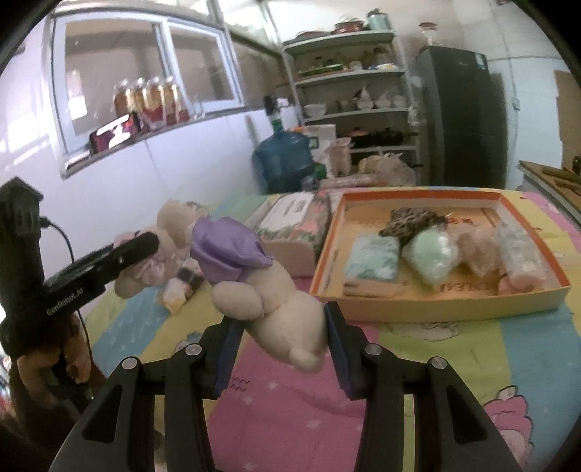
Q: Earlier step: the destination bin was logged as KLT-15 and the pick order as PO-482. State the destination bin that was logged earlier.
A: KLT-15
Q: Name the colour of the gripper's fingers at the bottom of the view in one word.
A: Black
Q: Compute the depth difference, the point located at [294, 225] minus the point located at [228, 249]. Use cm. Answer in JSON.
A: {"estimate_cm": 15.6}
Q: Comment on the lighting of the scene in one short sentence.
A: The scene is lit fairly evenly, with a brighter area near the white wall.
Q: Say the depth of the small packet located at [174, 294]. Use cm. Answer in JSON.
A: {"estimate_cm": 25.6}
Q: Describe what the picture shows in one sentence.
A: A black gripper is over a colourful tabletop near a pale, soft-looking object with a purple part, with a shallow open box of assorted items beside it and shelves of kitchenware in the background.
